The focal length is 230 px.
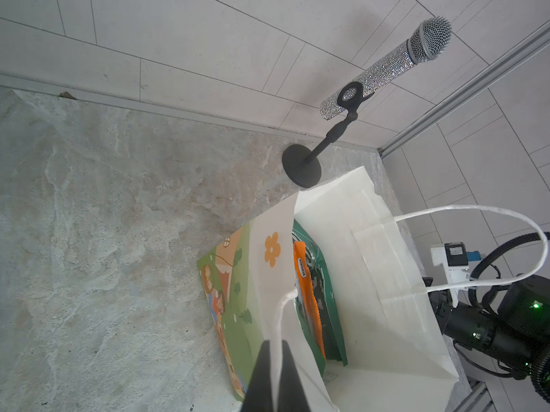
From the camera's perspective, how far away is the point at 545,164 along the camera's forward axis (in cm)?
55.0

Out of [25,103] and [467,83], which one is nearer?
[25,103]

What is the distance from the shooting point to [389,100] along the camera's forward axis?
662mm

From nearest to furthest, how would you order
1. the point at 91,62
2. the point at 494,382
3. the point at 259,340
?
the point at 259,340, the point at 91,62, the point at 494,382

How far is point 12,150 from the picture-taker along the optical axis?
0.320 metres

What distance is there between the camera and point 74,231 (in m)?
0.318

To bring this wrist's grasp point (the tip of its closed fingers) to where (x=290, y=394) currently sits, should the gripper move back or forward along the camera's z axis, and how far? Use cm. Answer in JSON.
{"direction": "back", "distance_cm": 2.9}

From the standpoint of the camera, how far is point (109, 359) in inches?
11.13

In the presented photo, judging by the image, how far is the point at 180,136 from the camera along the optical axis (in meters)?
0.462

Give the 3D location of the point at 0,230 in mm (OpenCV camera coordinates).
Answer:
(-342, 28, 282)

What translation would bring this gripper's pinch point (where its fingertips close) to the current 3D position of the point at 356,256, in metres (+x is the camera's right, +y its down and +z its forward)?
(0.108, 0.008, 0.207)

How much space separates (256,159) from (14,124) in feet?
1.275

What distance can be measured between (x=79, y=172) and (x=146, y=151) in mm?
103

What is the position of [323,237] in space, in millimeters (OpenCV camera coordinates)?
(67, 43, 318)

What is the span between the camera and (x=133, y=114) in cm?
43.0

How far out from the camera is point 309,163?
601 mm

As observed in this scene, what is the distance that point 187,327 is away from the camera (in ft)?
1.113

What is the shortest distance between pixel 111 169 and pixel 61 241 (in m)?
0.122

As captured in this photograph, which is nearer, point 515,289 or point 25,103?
point 515,289

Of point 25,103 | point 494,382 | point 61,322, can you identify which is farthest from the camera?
point 494,382

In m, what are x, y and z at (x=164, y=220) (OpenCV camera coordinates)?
(-0.186, 0.023, 0.384)

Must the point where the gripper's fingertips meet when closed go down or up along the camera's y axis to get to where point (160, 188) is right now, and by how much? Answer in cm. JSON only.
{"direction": "up", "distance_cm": 8.3}

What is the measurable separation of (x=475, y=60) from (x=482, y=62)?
0.102 ft

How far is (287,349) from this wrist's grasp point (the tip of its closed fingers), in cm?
1.1

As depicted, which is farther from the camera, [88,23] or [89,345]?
[88,23]

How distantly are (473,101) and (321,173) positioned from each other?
0.466 meters

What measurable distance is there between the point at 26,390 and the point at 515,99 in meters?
1.037
